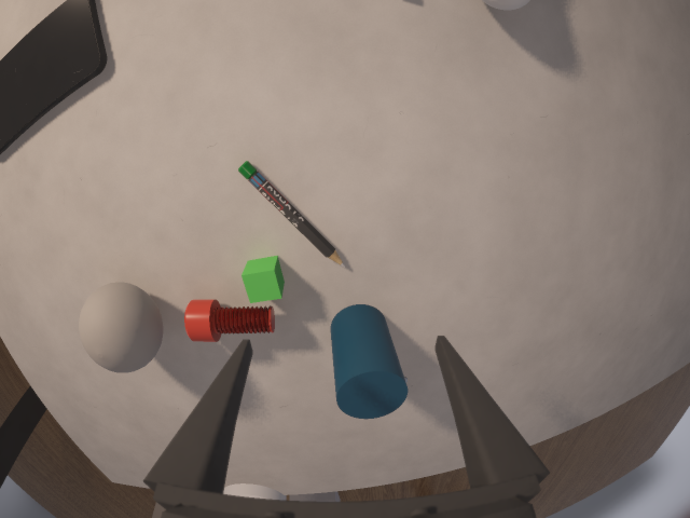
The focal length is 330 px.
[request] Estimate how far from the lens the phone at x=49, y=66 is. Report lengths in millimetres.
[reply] 142 millimetres
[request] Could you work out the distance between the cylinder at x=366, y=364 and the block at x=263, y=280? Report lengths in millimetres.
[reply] 82 millimetres
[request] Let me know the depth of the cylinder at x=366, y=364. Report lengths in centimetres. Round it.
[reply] 19 centimetres
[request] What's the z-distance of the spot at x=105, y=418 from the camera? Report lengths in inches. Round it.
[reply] 11 inches
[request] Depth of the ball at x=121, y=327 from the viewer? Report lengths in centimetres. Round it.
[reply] 18 centimetres
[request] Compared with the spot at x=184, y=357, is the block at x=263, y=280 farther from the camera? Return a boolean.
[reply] false
